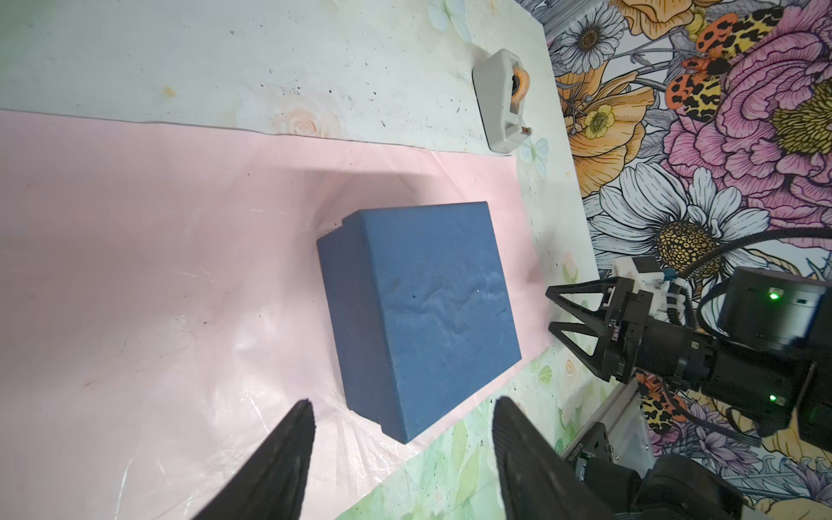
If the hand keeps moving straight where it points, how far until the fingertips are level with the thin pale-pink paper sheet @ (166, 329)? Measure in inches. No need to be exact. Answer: The thin pale-pink paper sheet @ (166, 329): 3 inches.
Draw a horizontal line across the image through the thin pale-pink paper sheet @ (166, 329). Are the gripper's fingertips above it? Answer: No.
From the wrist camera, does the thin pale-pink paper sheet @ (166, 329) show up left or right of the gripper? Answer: It's left for the thin pale-pink paper sheet @ (166, 329).
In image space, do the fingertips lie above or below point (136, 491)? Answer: The fingertips appear above point (136, 491) in the 2D image.
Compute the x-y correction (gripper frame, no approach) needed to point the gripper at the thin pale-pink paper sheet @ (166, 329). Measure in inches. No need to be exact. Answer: To center the thin pale-pink paper sheet @ (166, 329) on the tool axis, the gripper moves 5 inches to the left and 1 inch down.
